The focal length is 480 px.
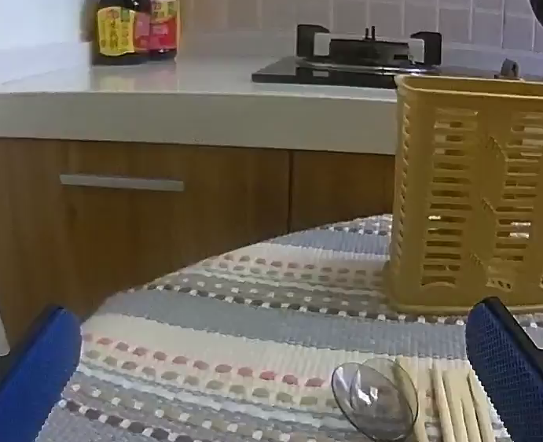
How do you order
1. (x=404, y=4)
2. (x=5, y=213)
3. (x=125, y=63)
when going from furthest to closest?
(x=404, y=4) → (x=125, y=63) → (x=5, y=213)

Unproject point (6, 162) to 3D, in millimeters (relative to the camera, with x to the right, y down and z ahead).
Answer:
(-309, -62, 502)

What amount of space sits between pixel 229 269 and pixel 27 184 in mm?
298

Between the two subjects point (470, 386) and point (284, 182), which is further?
point (284, 182)

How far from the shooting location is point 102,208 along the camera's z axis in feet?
1.670

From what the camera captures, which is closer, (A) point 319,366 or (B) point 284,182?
(A) point 319,366

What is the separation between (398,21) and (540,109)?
0.779 meters

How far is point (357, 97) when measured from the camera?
423 millimetres

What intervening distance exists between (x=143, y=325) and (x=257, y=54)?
0.808m

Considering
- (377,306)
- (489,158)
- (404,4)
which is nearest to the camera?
(489,158)

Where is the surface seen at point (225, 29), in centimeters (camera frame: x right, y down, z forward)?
(-9.9, -40.8, 97.8)

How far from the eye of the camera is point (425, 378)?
25.2cm

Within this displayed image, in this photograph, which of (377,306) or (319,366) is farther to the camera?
(377,306)

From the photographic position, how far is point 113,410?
0.761 feet

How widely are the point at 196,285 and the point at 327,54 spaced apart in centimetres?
49.3

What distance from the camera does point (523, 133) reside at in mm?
249

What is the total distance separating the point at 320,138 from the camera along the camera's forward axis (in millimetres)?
434

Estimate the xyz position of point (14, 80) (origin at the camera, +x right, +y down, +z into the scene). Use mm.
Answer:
(-347, -181, 566)

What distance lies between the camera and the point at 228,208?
1.603 feet

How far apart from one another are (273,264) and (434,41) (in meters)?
0.506

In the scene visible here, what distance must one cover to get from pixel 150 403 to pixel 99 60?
711mm

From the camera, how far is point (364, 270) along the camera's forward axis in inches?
14.30

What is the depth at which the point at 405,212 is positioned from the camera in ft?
0.951
